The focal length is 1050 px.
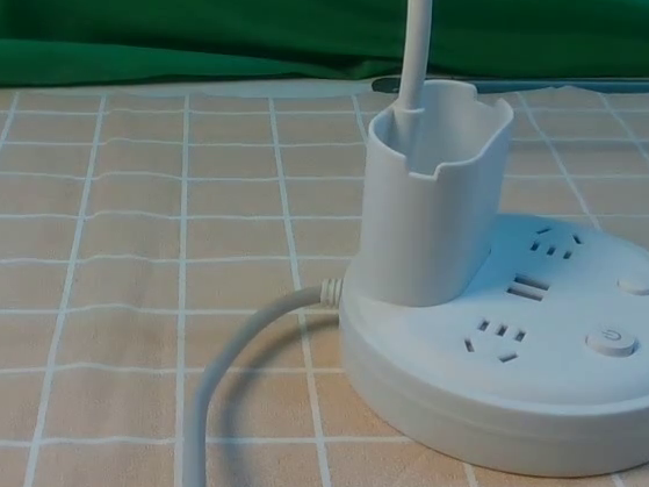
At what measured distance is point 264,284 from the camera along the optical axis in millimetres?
429

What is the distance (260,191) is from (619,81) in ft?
0.812

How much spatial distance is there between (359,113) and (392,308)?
252 mm

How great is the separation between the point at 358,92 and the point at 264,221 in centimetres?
16.5

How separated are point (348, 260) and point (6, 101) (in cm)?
23.4

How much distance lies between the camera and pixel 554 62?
2.006 ft

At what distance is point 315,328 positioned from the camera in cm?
40.2

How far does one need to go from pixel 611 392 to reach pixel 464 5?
316 mm

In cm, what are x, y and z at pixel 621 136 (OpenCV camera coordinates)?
(15.8, -5.6, 57.1)

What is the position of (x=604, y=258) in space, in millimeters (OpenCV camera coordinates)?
(100, 6, 381)

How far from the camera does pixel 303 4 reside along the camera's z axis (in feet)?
1.927

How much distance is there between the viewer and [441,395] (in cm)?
32.5

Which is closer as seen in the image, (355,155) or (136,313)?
(136,313)

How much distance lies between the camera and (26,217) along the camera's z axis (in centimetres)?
46.1

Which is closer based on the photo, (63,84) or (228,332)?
(228,332)

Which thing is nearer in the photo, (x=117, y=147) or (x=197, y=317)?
(x=197, y=317)

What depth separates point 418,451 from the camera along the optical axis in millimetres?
344

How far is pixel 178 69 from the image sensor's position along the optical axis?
60.0 cm

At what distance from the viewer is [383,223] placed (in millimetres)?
342

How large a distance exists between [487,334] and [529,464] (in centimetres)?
4.3

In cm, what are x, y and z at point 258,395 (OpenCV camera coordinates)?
(-2.3, 5.3, 36.4)
